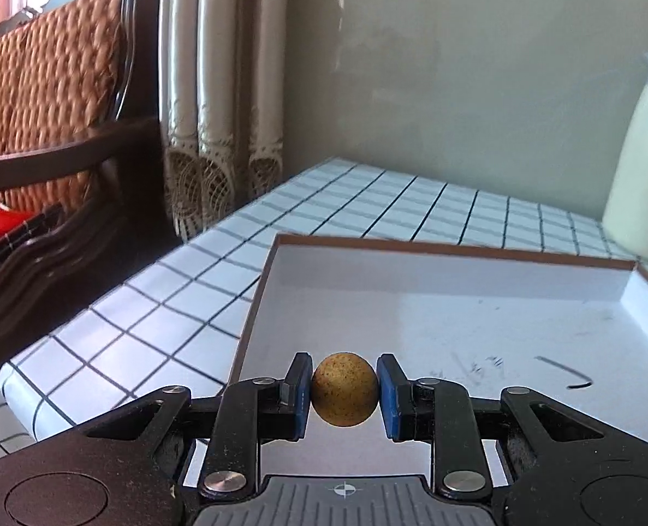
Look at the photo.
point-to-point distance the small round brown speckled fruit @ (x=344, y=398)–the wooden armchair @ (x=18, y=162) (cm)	53.4
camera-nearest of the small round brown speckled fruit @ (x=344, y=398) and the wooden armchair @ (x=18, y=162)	small round brown speckled fruit
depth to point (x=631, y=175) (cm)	39.1
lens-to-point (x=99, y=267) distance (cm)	62.9
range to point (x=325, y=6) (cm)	56.1
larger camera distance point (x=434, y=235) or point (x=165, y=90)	point (x=165, y=90)
